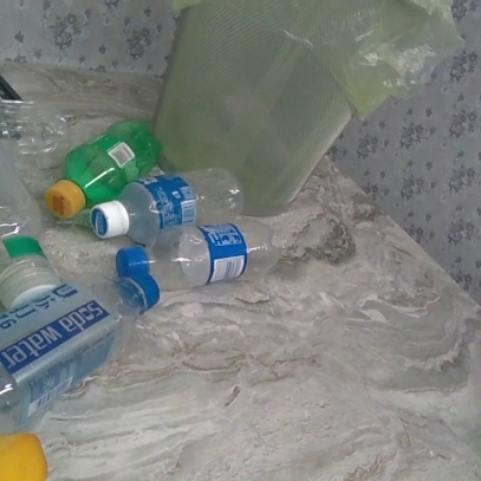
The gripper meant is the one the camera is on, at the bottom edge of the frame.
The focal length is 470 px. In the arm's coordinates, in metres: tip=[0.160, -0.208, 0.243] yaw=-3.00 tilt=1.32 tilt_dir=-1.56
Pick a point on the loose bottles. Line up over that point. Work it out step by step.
Loose bottles: at (180, 254)
Going straight down, the gripper lands: below the image
Error right in the image ≈ -0.002 m
Error up in the image ≈ 0.272 m
Image right, in the arm's axes = (cos(yaw), sin(yaw)) = (cos(-3.00), sin(-3.00)) = (-0.990, -0.141)
Image up, in the arm's axes = (-sin(yaw), cos(yaw)) = (0.141, -0.990)
Move = error right × image right + error up × image up = -0.002 × (-0.990, -0.141) + 0.272 × (0.141, -0.990) = (0.040, -0.269) m
Target = tip + move = (0.160, -0.208) + (0.040, -0.269) = (0.200, -0.477) m
Length of the move = √(0.040² + (-0.269)²) = 0.272 m
Already lined up (within 0.02 m)? 0.272 ≥ 0.02, so no
